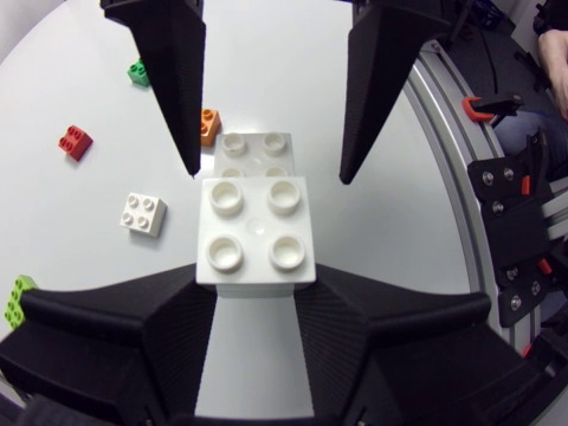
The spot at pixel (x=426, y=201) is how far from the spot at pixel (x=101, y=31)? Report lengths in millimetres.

558mm.

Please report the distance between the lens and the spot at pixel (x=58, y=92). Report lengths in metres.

0.266m.

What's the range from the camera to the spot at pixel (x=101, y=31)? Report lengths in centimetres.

31.1cm.

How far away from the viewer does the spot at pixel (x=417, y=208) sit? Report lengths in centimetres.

23.5cm.

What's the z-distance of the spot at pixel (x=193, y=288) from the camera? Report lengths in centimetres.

7.0cm.

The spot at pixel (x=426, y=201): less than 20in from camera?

Yes.

